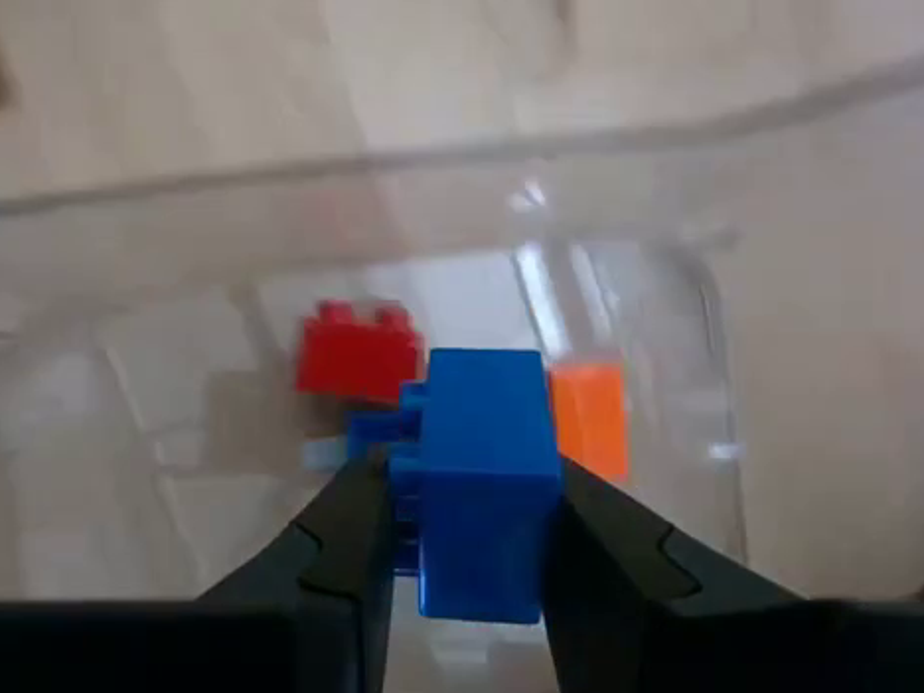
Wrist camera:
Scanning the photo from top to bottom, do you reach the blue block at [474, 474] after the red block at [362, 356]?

Yes

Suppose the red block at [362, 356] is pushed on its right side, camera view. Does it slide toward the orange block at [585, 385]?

No

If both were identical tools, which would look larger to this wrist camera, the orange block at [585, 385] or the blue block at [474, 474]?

The blue block

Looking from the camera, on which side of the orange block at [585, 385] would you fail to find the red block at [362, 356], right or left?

Right

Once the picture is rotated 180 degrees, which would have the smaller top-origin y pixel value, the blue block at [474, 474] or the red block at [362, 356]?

The blue block

